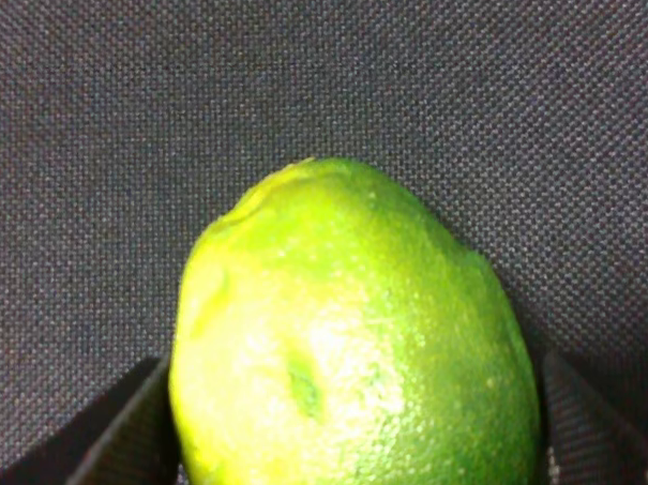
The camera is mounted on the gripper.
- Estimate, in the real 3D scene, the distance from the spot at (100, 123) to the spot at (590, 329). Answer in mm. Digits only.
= 125
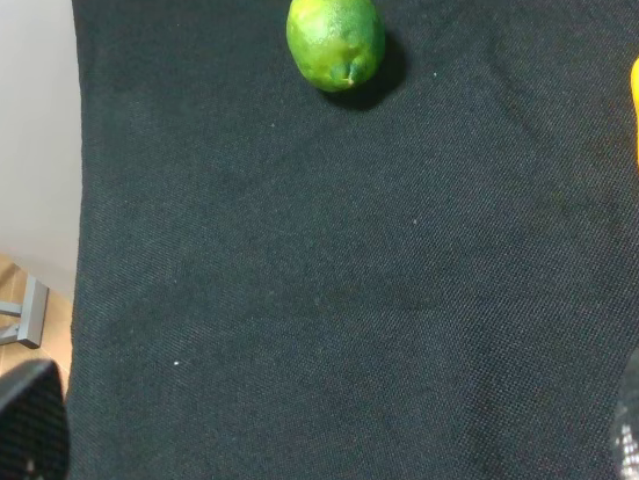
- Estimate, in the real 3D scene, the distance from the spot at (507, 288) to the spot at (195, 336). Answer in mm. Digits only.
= 179
